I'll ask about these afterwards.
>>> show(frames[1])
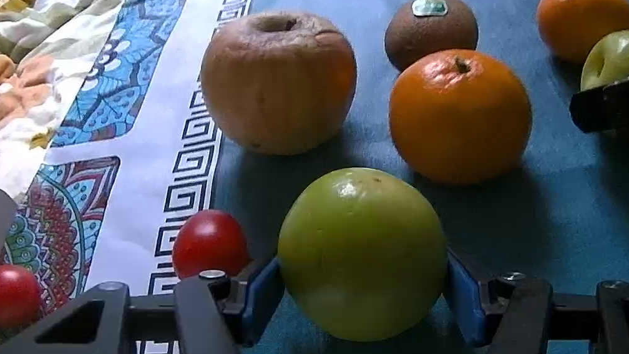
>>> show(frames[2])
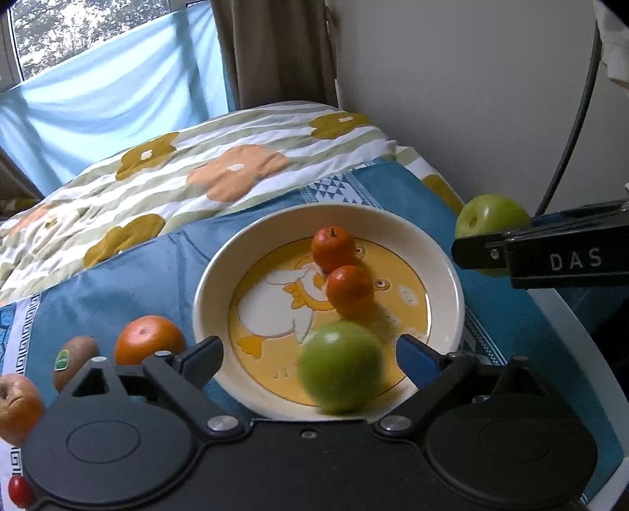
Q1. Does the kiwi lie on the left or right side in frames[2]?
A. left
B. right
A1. A

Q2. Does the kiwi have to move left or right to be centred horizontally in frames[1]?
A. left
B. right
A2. A

